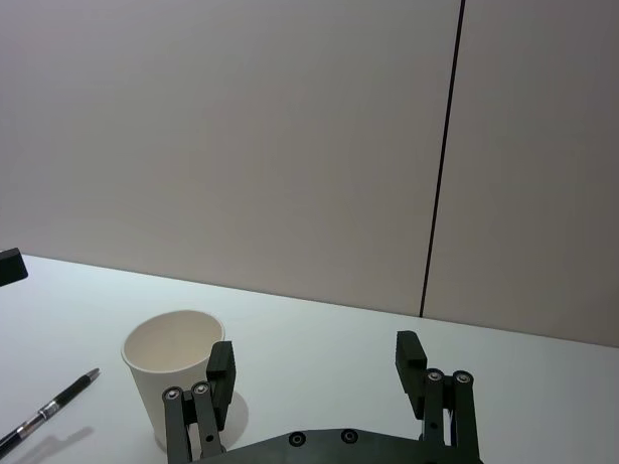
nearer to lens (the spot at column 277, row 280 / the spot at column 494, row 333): the spot at column 494, row 333
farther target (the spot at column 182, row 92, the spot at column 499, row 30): the spot at column 182, row 92
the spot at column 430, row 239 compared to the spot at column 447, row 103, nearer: the spot at column 447, row 103
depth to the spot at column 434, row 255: 529 mm
